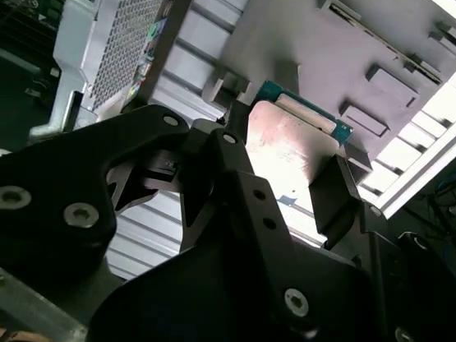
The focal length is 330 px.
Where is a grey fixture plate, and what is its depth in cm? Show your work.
Pixel: (346, 67)
Edges: (251, 0), (431, 95)
Size in pixels = sqrt((431 - 251)**2 + (95 - 0)**2) = 204 px
Real size ~ 21.6 cm
Distance = focal length * real size / size in pixels = 330 * 21.6 / 204 = 34.9 cm
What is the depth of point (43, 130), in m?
0.232
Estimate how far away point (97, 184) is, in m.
0.074
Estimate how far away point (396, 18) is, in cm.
31.4
